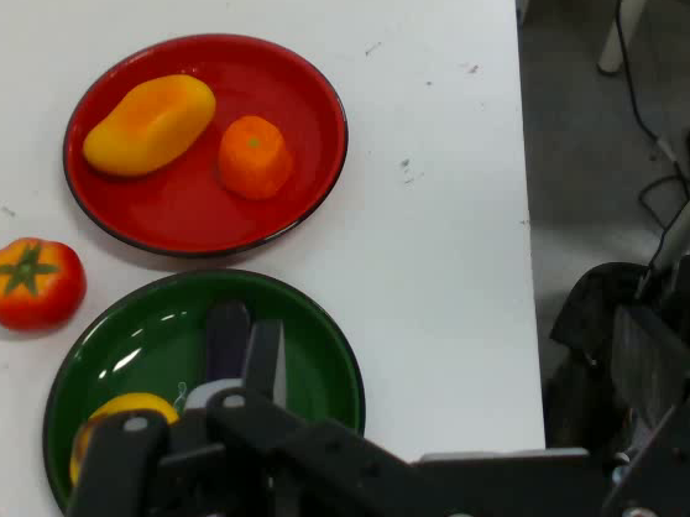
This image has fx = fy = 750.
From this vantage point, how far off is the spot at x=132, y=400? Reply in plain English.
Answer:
The spot at x=132, y=400 is at a depth of 50.8 centimetres.
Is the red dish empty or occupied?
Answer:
The red dish is occupied, with two items in it and plenty of free space.
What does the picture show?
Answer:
A black robot gripper reaches over a white table with a red dish and a green dish holding fruit-like items, and a tomato beside them.
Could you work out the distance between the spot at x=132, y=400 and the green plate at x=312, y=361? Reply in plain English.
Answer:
The distance from the spot at x=132, y=400 to the green plate at x=312, y=361 is 12.7 centimetres.
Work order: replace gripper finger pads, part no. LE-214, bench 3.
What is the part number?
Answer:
LE-214
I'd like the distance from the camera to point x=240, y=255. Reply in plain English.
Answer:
Point x=240, y=255 sits 60.4 centimetres from the camera.
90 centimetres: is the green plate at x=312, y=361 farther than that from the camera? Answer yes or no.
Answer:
no
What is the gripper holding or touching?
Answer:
The gripper is reaching over a dish and seems to be at a long dark object, but whether it has hold of it isn't clear.
